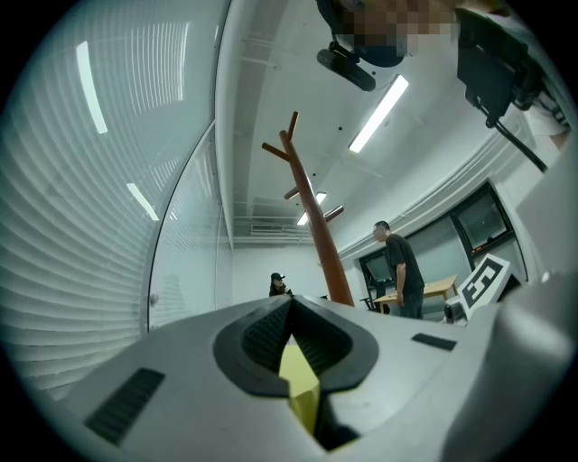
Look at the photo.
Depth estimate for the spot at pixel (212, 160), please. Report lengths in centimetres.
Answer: 102.4
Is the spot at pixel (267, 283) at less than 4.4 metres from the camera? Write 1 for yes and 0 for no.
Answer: 1
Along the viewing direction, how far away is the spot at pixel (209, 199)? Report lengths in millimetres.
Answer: 1080
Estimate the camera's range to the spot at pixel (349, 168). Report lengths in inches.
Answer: 93.7
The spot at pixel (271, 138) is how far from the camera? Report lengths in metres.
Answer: 1.775
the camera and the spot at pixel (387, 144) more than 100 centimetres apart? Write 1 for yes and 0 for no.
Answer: 1
